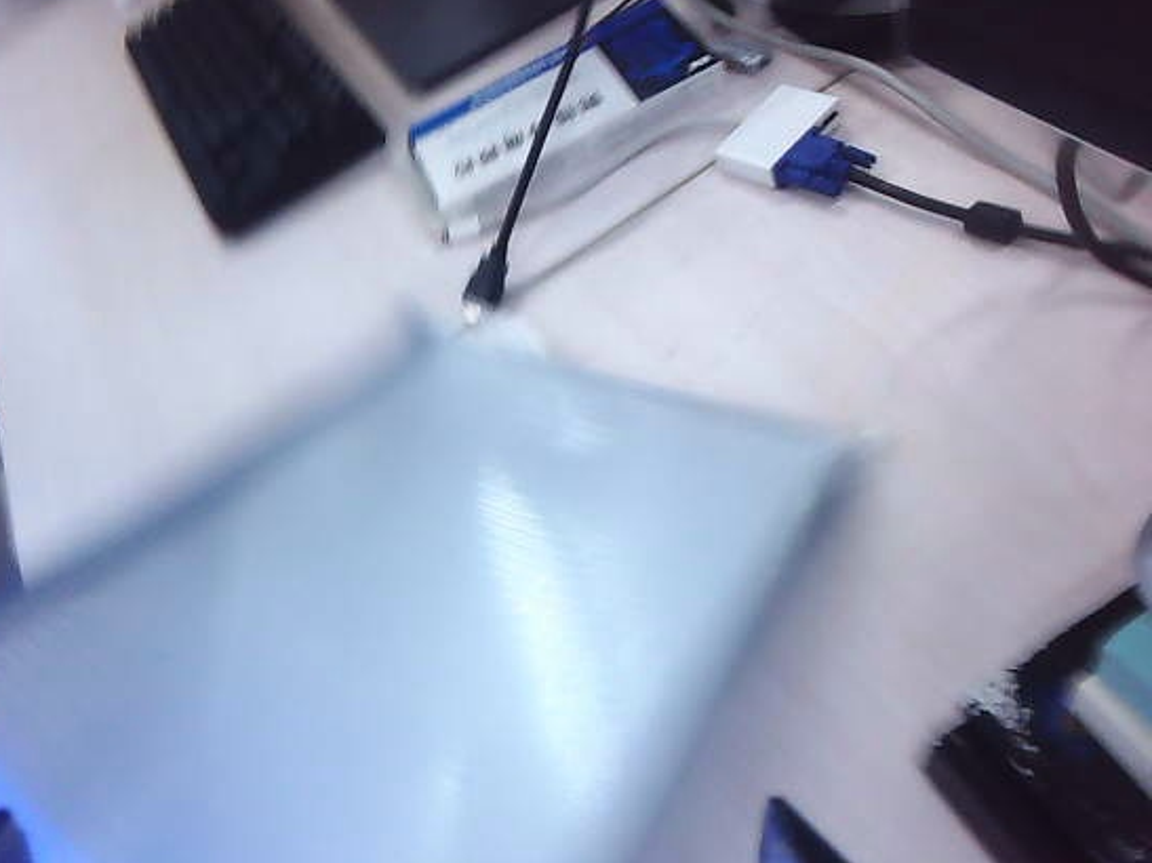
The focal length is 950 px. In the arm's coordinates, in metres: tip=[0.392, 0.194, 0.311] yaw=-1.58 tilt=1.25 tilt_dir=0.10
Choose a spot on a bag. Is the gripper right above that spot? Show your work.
Bag: pixel (439, 615)
Where the gripper would land: below the picture
Error right in the picture ≈ -0.106 m
Error up in the picture ≈ 0.183 m
Picture right, in the arm's axes = (cos(yaw), sin(yaw)) = (cos(-1.58), sin(-1.58)) = (-0.009, -1.000)
Picture up, in the arm's axes = (-sin(yaw), cos(yaw)) = (1.000, -0.009)
Move = error right × picture right + error up × picture up = -0.106 × (-0.009, -1.000) + 0.183 × (1.000, -0.009) = (0.184, 0.104) m
New position = tip + move = (0.392, 0.194) + (0.184, 0.104) = (0.576, 0.298) m
Distance to move = √(0.184² + 0.104²) = 0.211 m
Lined up (within 0.02 m)? 0.211 ≥ 0.02, so no
